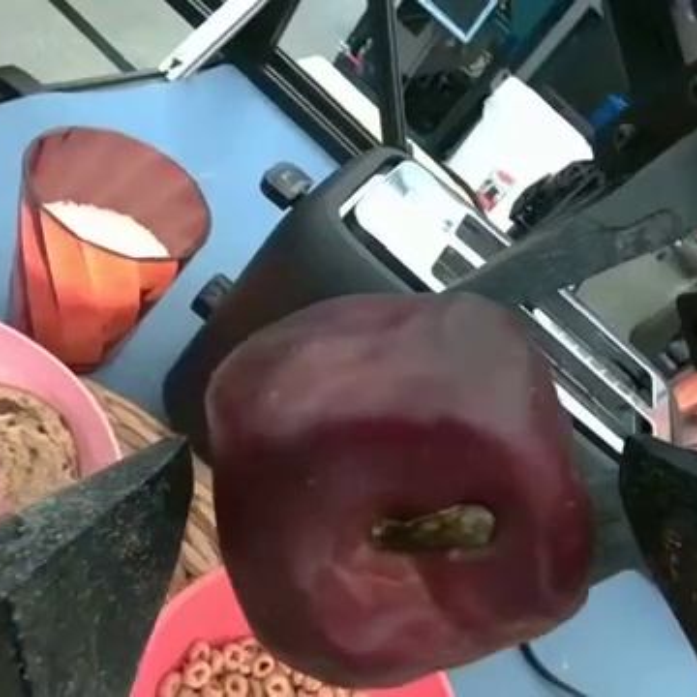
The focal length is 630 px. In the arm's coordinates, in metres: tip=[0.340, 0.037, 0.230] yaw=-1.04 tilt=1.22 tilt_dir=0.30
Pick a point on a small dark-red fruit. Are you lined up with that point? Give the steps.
Small dark-red fruit: at (390, 486)
Where the gripper would land if lowered vertically: (405, 458)
Error right in the picture ≈ -0.014 m
Error up in the picture ≈ -0.018 m
Picture right, in the arm's axes = (cos(yaw), sin(yaw)) = (cos(-1.04), sin(-1.04)) = (0.506, -0.862)
Picture up, in the arm's axes = (-sin(yaw), cos(yaw)) = (0.862, 0.506)
Move = error right · picture right + error up · picture up = -0.014 · (0.506, -0.862) + (-0.018) · (0.862, 0.506) = (-0.023, 0.003) m
New position = tip + move = (0.340, 0.037) + (-0.023, 0.003) = (0.317, 0.040) m
Distance to move = √((-0.023)² + 0.003²) = 0.023 m
Lined up (within 0.02 m)? 0.023 ≥ 0.02, so no
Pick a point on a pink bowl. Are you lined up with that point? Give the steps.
Pink bowl: at (215, 647)
Where the gripper would land if lowered vertically: (405, 458)
Error right in the picture ≈ 0.047 m (measured parallel to the ground, though from here the point appears left of the landing spot)
Error up in the picture ≈ 0.041 m (measured parallel to the ground, though from here the point appears below the landing spot)
Picture right, in the arm's axes = (cos(yaw), sin(yaw)) = (cos(-1.04), sin(-1.04)) = (0.506, -0.862)
Picture up, in the arm's axes = (-sin(yaw), cos(yaw)) = (0.862, 0.506)
Move = error right · picture right + error up · picture up = 0.047 · (0.506, -0.862) + 0.041 · (0.862, 0.506) = (0.059, -0.020) m
New position = tip + move = (0.340, 0.037) + (0.059, -0.020) = (0.399, 0.017) m
Distance to move = √(0.059² + (-0.020)²) = 0.062 m
Lined up (within 0.02 m)? 0.062 ≥ 0.02, so no
